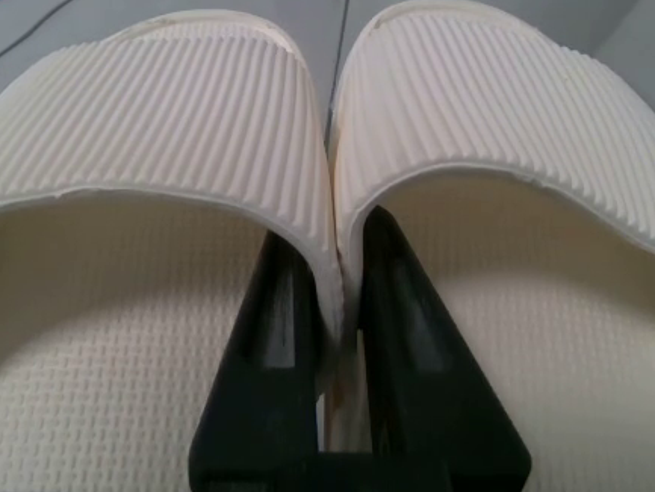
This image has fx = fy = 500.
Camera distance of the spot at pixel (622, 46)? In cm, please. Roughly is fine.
29 cm
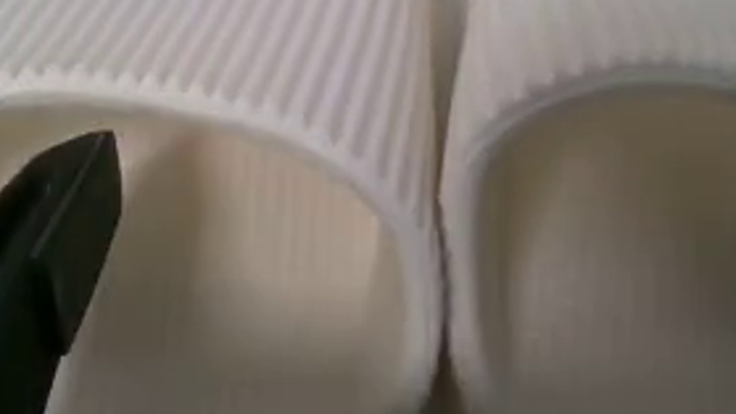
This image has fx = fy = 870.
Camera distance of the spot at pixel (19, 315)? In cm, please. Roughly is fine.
9 cm
